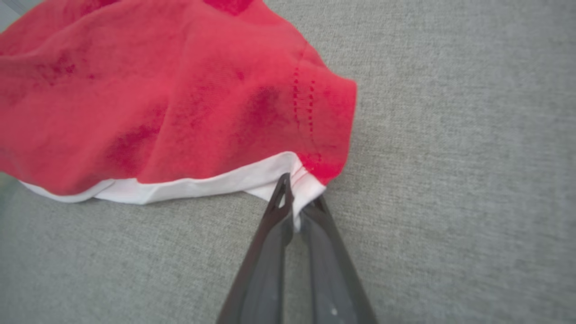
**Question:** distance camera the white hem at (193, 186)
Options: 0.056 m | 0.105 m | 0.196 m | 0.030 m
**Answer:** 0.105 m

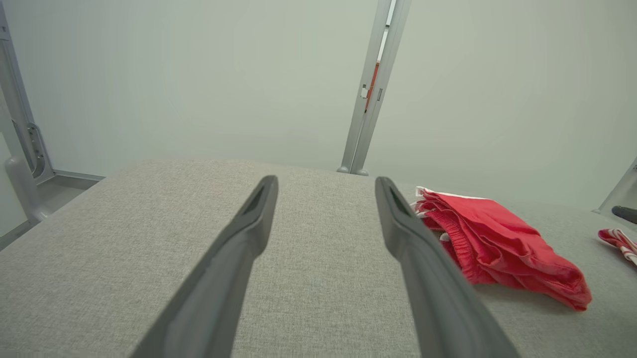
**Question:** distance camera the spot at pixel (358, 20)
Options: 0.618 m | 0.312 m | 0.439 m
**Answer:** 0.618 m

